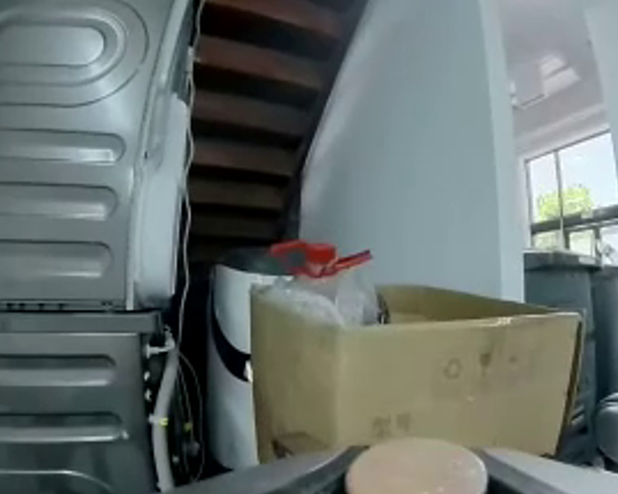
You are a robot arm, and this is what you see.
1. Can you tell how far the surface at (276, 329) is from the camera? No need to be exact.
58 cm
2. Can you tell how far the surface at (295, 90) is from the camera? No need to be exact.
176 cm
3. Can you tell how far the surface at (166, 380) is from the camera? No need to be exact.
63 cm
4. Can you tell how far the surface at (111, 125) is from the camera? No need to be exact.
60 cm
5. Can you tell how far the surface at (175, 95) is from the camera? No need to be exact.
78 cm
6. Can you tell how far the surface at (433, 125) is from the camera? No need to be exact.
110 cm
